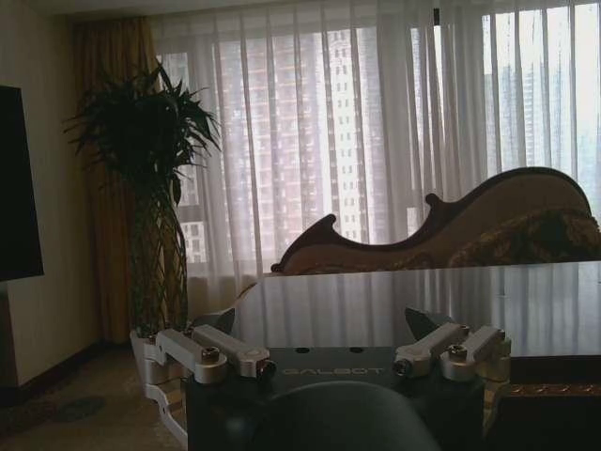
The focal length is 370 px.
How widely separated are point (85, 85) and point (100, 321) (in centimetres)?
166.5

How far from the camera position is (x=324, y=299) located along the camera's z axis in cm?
57.1

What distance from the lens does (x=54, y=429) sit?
1705 millimetres

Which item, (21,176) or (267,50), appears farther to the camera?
(267,50)

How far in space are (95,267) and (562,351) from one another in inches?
113.00

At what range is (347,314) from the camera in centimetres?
48.9

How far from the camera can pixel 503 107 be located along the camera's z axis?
2510mm

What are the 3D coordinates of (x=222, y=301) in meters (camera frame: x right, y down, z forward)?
(-0.587, 0.527, 2.730)

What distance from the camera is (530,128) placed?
2.50 m

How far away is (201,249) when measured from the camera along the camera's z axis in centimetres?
273.0

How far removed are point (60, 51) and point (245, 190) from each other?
1.49 metres

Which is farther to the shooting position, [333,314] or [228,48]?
[228,48]

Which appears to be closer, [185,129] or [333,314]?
[333,314]

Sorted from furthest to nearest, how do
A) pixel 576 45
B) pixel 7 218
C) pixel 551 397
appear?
pixel 576 45
pixel 7 218
pixel 551 397

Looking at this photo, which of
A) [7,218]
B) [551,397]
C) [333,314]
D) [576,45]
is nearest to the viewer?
[551,397]

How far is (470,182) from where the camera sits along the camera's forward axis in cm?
255.3

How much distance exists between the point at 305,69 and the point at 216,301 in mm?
1778

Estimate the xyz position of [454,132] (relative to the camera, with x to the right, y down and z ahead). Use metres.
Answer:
(1.050, -0.667, 2.537)

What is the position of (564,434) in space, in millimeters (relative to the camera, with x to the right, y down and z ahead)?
(232, 181, 323)

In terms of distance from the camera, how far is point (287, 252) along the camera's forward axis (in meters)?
2.05

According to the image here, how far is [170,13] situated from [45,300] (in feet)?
6.73

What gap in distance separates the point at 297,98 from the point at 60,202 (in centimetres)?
170.2

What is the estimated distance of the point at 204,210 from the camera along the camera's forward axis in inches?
106.60
